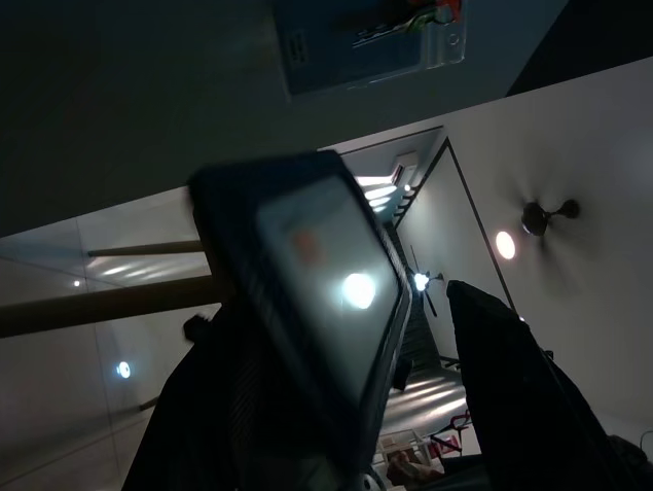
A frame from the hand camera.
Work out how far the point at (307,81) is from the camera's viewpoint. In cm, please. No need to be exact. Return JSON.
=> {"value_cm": 25}
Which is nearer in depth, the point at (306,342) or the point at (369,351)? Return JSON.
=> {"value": "point at (306,342)"}
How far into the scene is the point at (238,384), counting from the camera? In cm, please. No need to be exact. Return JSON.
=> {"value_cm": 8}
